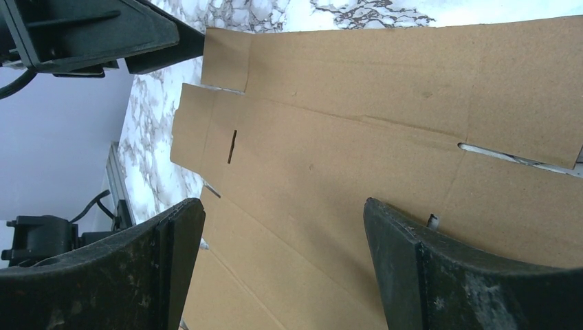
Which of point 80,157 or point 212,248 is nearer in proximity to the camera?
point 212,248

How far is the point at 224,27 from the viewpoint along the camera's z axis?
0.299 meters

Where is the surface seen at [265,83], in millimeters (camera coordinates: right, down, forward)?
(-21, -65, 232)

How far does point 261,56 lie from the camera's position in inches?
9.30

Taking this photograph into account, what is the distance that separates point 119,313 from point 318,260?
0.385 ft

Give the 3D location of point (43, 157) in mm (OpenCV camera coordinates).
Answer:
(-520, -19, 614)

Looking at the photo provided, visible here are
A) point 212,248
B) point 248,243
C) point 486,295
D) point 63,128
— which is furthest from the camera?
point 63,128

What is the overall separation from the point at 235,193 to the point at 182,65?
0.716 ft

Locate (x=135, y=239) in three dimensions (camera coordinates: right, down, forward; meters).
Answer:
(-0.048, 0.022, 0.090)

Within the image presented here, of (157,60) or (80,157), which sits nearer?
(157,60)

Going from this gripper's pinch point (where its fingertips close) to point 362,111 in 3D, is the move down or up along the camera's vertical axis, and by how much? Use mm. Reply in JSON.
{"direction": "up", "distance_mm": 49}

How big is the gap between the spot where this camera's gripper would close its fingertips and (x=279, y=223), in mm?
62

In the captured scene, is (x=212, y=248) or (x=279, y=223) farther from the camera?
(x=212, y=248)

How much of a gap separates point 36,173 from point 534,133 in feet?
2.679

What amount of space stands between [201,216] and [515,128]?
0.139 meters

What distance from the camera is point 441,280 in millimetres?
71

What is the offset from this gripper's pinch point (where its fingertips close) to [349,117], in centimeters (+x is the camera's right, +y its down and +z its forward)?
(3.7, -4.7, 2.0)

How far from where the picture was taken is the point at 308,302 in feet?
0.590

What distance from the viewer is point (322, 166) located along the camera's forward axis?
18.1cm

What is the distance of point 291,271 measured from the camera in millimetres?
193

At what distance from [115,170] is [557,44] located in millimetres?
705

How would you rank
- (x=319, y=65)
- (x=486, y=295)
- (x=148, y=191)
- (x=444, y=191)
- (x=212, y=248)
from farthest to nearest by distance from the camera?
(x=148, y=191)
(x=212, y=248)
(x=319, y=65)
(x=444, y=191)
(x=486, y=295)

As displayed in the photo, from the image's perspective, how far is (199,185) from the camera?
0.312 m

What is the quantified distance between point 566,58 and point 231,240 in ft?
0.762

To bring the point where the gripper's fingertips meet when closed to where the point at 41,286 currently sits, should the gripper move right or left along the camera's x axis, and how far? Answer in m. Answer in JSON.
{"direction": "left", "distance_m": 0.041}

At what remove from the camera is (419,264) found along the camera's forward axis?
0.084 metres

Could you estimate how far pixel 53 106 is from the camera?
1.882 ft
